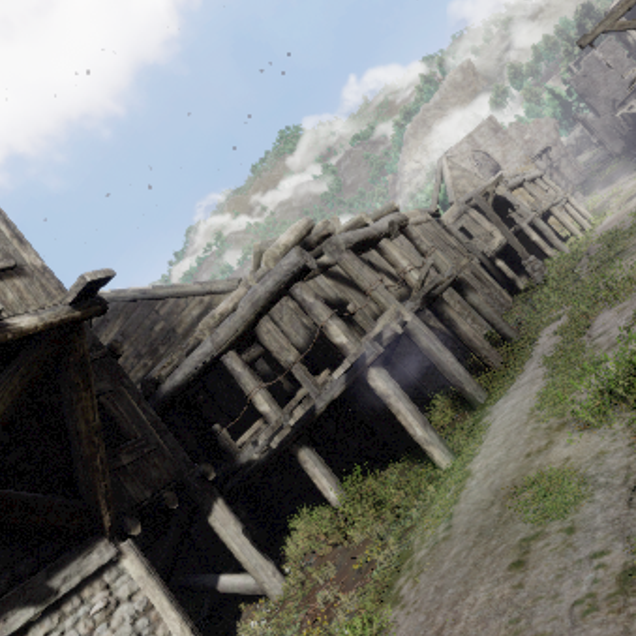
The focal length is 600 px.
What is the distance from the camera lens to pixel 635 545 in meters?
4.80

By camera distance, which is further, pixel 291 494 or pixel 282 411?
pixel 291 494

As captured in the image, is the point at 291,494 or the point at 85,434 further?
the point at 291,494

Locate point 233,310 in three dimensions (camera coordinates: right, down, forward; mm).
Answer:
(-1949, -202, 13860)

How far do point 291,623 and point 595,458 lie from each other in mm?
5471

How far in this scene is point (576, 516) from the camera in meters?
5.96

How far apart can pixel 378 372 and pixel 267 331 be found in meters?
4.44

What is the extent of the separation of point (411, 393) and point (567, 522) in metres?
9.68

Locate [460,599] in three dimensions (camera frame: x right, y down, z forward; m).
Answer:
(1.43, 2.80, 6.15)

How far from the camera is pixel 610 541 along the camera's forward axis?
17.1 feet

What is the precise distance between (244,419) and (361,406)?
352 centimetres

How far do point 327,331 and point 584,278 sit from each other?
8771 mm

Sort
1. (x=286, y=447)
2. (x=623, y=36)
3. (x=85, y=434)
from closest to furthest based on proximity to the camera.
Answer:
(x=85, y=434)
(x=286, y=447)
(x=623, y=36)

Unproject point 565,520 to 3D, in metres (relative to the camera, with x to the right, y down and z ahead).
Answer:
(2.46, 1.99, 6.05)

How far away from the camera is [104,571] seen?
862 cm

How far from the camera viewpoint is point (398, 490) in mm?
11451

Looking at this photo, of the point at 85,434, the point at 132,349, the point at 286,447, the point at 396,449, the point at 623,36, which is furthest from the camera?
the point at 623,36

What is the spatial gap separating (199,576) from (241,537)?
156 cm

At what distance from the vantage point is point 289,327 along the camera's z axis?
47.1ft

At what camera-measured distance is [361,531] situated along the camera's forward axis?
34.7 ft

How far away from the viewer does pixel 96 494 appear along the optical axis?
341 inches

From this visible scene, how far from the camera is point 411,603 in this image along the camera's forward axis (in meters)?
6.86

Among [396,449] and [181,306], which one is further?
[181,306]
